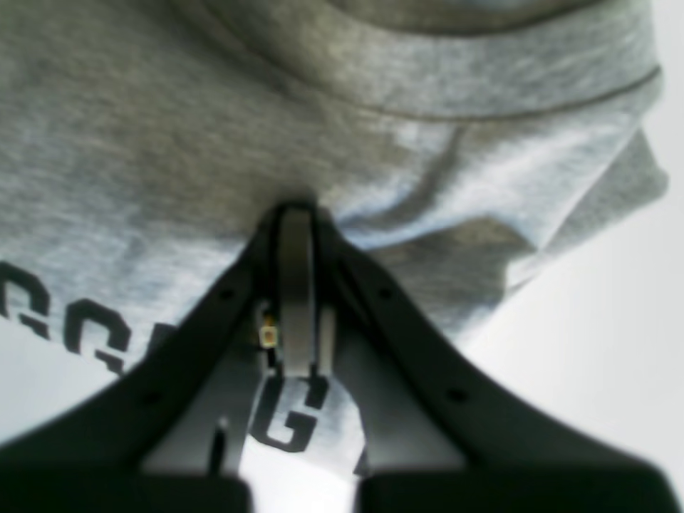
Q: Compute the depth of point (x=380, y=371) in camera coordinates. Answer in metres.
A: 0.073 metres
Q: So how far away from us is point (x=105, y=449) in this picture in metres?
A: 0.046 metres
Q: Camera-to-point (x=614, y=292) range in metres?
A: 0.189 metres
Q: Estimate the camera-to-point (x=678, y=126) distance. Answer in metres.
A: 0.180 metres
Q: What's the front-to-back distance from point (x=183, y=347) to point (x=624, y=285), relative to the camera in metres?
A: 0.124 metres
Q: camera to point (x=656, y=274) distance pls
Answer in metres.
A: 0.192 metres
